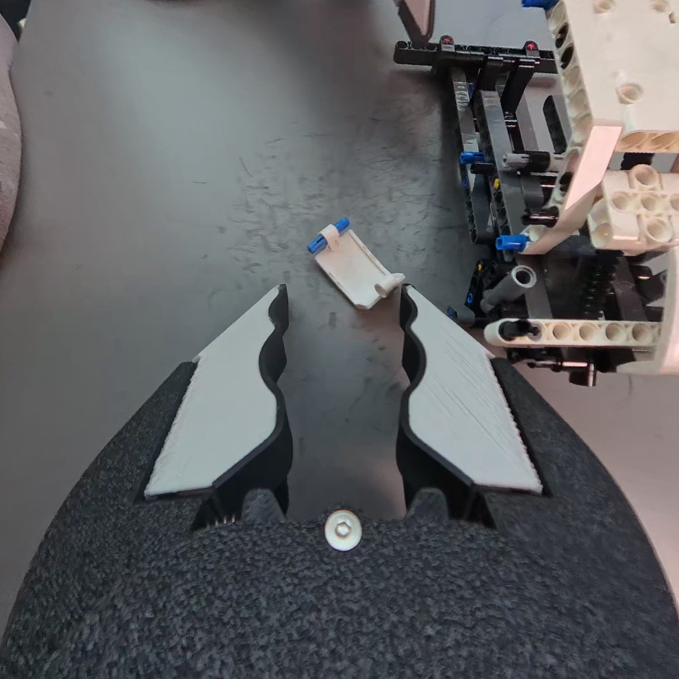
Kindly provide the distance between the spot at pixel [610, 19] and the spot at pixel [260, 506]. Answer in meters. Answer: 0.150 meters
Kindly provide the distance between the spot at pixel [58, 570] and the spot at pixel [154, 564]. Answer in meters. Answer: 0.017 meters
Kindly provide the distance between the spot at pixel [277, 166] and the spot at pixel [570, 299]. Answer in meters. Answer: 0.150 meters
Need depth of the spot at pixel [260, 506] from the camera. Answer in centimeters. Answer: 6.0 centimeters
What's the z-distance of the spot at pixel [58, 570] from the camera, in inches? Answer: 2.1 inches
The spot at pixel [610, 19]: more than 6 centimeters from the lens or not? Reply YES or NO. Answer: YES
